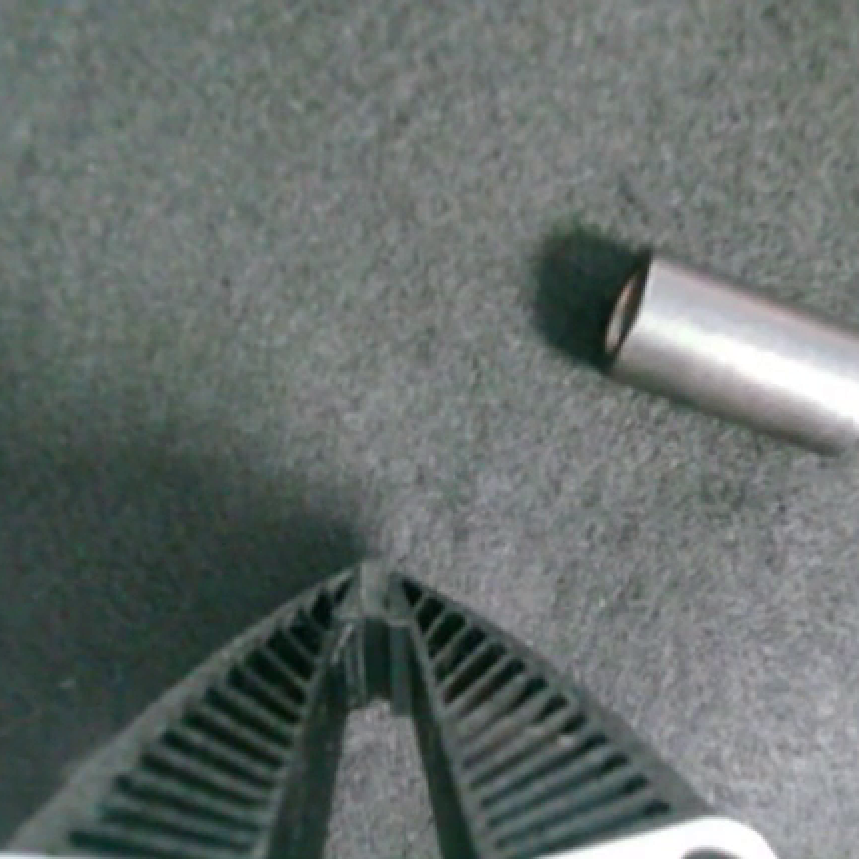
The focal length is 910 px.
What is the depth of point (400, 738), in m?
0.127
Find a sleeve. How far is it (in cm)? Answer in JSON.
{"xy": [750, 352], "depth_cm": 11.7}
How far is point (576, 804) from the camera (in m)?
0.084
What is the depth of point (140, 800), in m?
0.083
